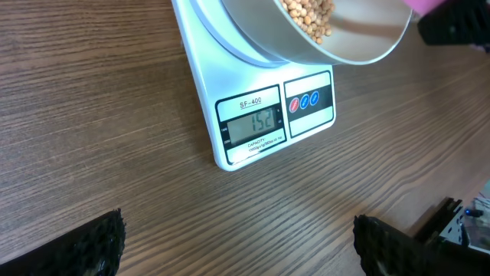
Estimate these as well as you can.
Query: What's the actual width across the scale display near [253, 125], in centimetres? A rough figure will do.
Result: around 2cm
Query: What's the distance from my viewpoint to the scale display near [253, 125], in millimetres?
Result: around 214mm
